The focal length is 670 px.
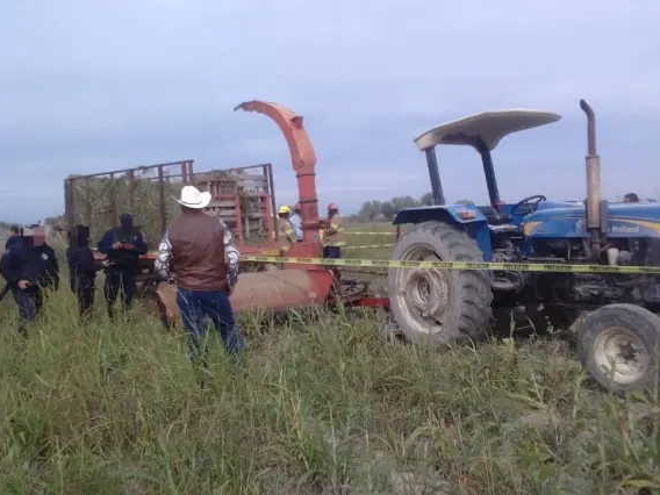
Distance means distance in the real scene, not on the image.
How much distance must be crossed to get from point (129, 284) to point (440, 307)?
380 centimetres

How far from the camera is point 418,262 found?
19.8ft

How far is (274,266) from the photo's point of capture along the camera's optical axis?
937cm

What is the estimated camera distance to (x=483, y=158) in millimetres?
6793

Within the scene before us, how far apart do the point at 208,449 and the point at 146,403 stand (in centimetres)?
77

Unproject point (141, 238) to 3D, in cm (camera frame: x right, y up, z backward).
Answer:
(-223, 10, -795)

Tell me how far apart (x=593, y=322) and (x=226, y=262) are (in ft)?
8.83

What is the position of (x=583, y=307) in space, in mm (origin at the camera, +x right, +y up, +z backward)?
(2067, -487, -5488)

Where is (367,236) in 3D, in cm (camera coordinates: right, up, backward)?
(100, 29, -1794)

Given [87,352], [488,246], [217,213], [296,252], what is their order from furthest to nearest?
[217,213]
[296,252]
[488,246]
[87,352]

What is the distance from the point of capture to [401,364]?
14.8 feet

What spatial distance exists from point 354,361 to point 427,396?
63 centimetres

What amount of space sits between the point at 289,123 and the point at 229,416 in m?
4.64

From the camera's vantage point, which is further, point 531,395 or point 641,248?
point 641,248

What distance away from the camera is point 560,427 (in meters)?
3.47

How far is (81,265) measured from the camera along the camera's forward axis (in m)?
7.57

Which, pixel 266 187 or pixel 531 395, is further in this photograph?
pixel 266 187

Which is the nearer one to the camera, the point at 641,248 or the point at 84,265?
the point at 641,248

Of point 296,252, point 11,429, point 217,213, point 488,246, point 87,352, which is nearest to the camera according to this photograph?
point 11,429

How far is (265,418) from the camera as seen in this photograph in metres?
3.72

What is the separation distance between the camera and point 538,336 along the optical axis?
19.0 feet

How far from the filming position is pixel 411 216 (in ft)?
21.5

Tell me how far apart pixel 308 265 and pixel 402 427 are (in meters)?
3.71
